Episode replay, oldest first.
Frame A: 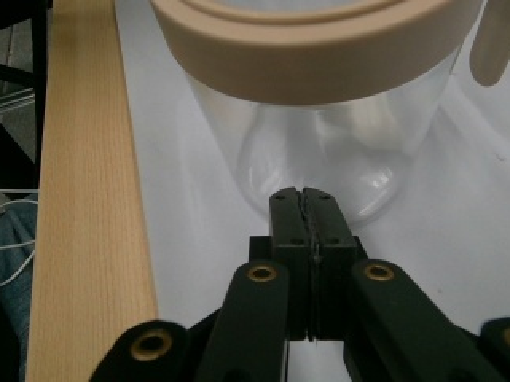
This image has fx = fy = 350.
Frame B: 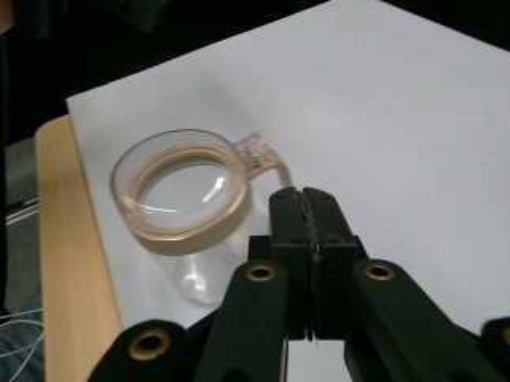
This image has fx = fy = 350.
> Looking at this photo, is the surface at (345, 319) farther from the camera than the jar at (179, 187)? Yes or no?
No
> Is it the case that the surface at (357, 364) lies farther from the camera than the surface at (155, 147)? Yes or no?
No
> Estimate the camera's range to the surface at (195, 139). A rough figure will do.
Around 10 inches
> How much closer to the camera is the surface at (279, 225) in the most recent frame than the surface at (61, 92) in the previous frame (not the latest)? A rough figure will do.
6 inches
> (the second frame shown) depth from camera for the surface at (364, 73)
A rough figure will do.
Around 17 inches
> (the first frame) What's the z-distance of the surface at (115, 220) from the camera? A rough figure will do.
Around 7 inches
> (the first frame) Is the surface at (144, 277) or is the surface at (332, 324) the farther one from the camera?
The surface at (144, 277)
